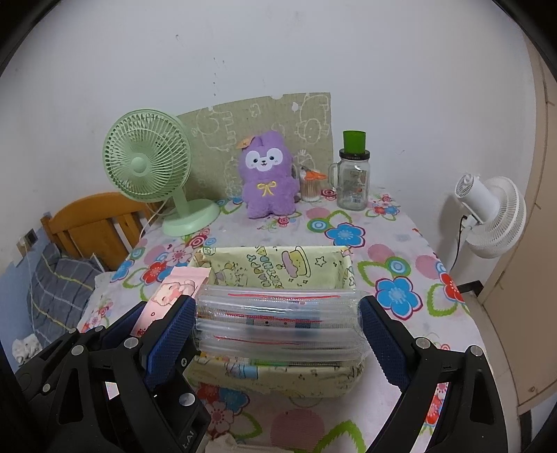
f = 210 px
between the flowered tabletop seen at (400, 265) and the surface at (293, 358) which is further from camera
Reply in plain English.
The flowered tabletop seen at (400, 265) is the more distant one.
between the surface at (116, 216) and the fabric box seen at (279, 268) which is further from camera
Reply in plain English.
The surface at (116, 216) is the more distant one.
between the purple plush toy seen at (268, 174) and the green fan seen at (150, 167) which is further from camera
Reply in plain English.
The purple plush toy is the more distant one.
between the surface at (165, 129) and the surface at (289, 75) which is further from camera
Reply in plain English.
The surface at (289, 75) is the more distant one.
